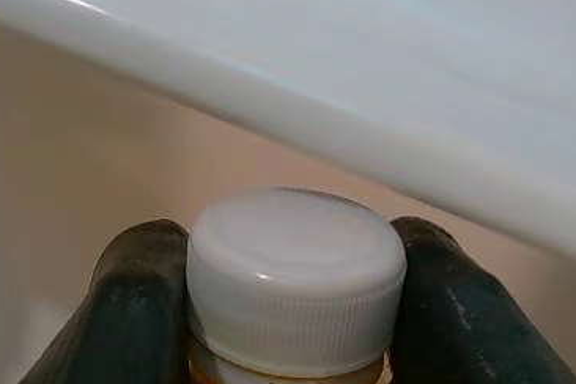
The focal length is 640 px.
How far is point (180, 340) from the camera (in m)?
0.073
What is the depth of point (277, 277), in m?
0.072
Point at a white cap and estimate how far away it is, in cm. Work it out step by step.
Pixel: (296, 273)
Opposite edges: (187, 267), (399, 299)
Size in the image = √((399 - 187)² + (299 - 267)²) = 214 px
Real size ≈ 2.6 cm
Distance from the camera = focal length · real size / size in the image = 640 · 2.6 / 214 = 7.8 cm
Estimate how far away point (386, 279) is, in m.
0.075
